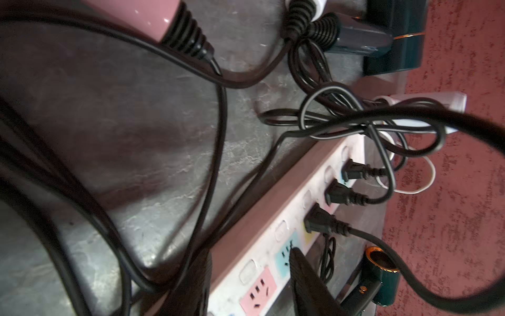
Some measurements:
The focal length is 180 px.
1. Which side of the black plug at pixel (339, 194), left or right in the camera view, faces away from the power strip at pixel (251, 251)? Answer in JSON.
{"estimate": "right"}
2. After a left-right flip of the picture, where would the black plug sit relative to the power strip: right or left? Answer in JSON.
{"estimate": "left"}
3. Treating the image as a 2D array with row 0 at the bottom, is the black plug in a higher-numbered row than the power strip? Answer in JSON.
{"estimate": "yes"}
